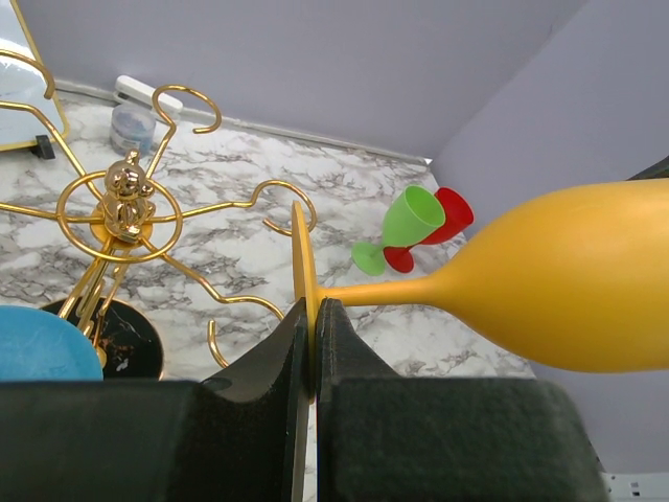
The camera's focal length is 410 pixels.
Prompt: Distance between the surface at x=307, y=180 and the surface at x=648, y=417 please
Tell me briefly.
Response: Approximately 76 centimetres.

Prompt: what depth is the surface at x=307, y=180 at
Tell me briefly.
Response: Depth: 80 centimetres.

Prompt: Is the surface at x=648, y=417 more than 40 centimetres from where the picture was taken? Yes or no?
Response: Yes

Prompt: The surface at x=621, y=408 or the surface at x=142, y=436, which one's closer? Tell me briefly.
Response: The surface at x=142, y=436, I think.

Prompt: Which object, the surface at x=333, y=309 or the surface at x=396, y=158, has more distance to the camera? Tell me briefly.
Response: The surface at x=396, y=158 is further away.

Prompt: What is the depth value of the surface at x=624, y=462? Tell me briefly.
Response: Roughly 75 centimetres.

